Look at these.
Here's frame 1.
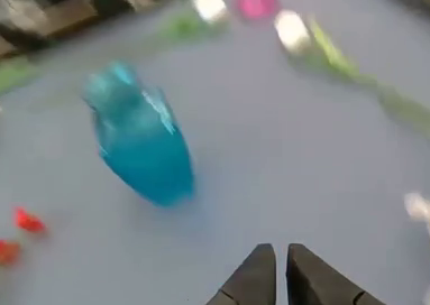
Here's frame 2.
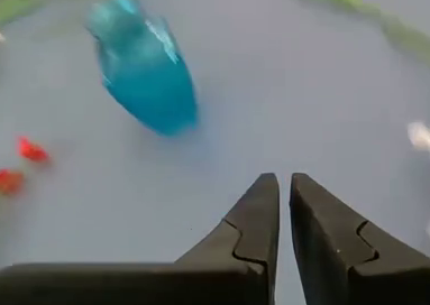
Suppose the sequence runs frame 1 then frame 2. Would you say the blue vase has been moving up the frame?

yes

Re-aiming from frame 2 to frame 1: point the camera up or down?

up

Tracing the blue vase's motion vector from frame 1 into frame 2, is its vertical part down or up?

up

